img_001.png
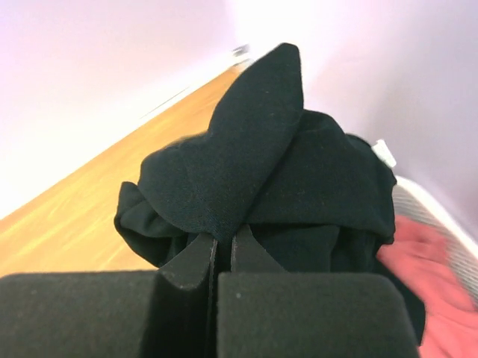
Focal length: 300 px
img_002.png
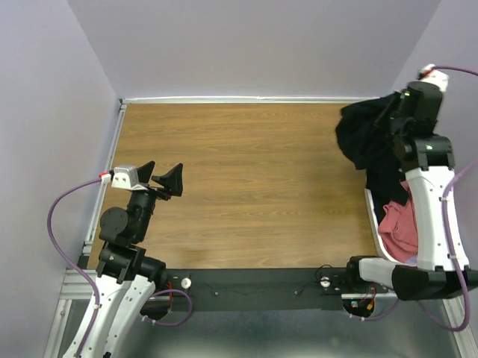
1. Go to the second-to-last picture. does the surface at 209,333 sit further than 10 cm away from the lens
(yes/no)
No
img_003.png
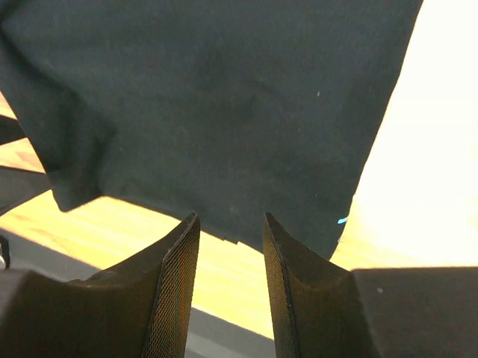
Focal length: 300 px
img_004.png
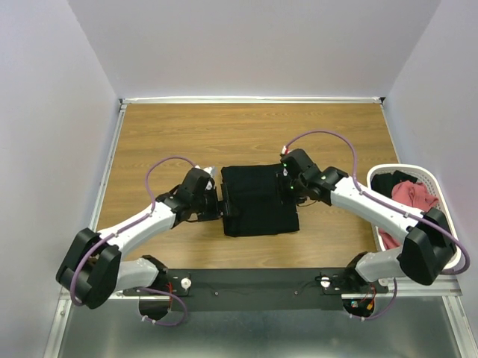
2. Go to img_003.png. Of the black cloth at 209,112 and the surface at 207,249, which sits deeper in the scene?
That's the surface at 207,249.
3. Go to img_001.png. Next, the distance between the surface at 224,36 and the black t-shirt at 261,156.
61.2 cm or so.
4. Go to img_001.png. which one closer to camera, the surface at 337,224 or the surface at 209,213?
The surface at 209,213, it seems.
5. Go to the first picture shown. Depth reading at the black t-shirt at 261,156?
Estimated at 11.8 cm.
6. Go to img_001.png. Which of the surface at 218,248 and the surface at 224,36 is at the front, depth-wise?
I'd say the surface at 218,248.
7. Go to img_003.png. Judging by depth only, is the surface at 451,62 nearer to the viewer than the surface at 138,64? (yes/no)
Yes
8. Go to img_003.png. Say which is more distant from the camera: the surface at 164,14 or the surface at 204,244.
The surface at 204,244, by depth.
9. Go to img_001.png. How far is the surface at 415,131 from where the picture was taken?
Somewhere near 37.4 cm.
